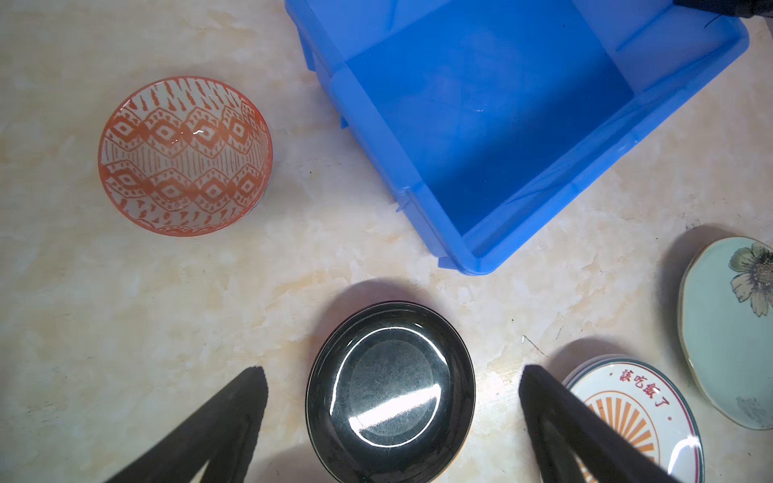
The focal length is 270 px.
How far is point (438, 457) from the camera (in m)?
0.24
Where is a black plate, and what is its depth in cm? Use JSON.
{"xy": [390, 391], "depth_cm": 25.0}
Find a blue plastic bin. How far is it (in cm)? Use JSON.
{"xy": [492, 99], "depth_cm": 31.3}
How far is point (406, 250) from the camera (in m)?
0.28
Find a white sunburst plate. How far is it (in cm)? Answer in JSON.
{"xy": [626, 391], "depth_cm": 28.9}
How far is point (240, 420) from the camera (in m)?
0.08
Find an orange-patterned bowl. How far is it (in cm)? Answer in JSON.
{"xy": [186, 155], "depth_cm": 24.0}
